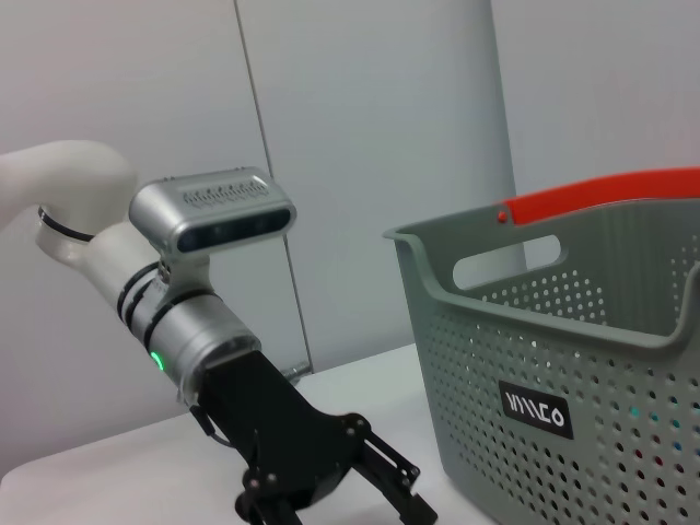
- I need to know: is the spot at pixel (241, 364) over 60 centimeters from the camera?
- Nope.
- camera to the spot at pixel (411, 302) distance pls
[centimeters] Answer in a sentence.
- The spot at pixel (411, 302) is at a depth of 48.0 centimeters.
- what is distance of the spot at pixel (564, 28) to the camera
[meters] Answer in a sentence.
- The estimated depth of the spot at pixel (564, 28) from the camera is 0.760 meters.
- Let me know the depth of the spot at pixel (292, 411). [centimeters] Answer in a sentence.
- From where the picture was taken, the spot at pixel (292, 411) is about 41.7 centimeters away.
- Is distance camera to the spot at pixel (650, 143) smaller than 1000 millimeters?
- Yep.
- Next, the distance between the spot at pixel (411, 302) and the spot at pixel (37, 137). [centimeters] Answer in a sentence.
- The segment joining the spot at pixel (411, 302) and the spot at pixel (37, 137) has a length of 51.1 centimeters.
